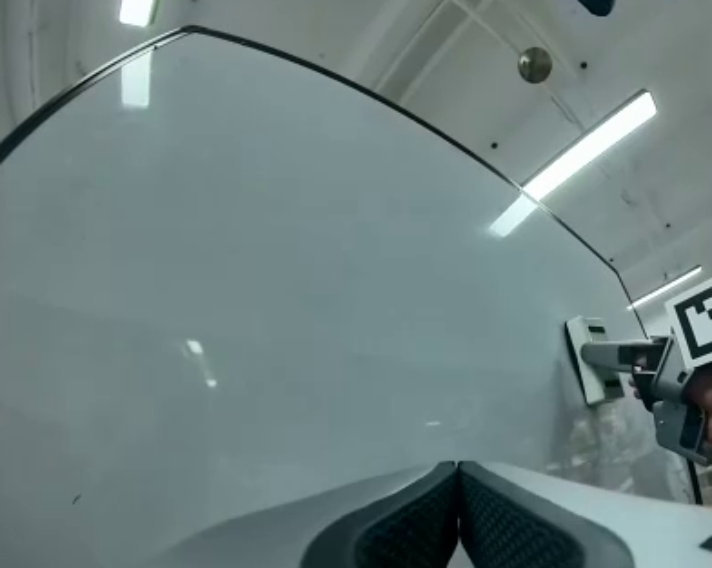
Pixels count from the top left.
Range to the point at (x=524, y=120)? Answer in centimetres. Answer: 194.9
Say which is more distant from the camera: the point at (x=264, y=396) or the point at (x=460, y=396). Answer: point at (x=460, y=396)
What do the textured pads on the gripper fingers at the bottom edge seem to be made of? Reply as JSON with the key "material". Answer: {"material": "rubber or soft plastic"}
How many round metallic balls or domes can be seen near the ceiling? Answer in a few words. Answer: Just one.
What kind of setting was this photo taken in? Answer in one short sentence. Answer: It is an indoor room with a pale ceiling and bright strip lights.
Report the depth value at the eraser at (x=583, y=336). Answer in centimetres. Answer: 24.2
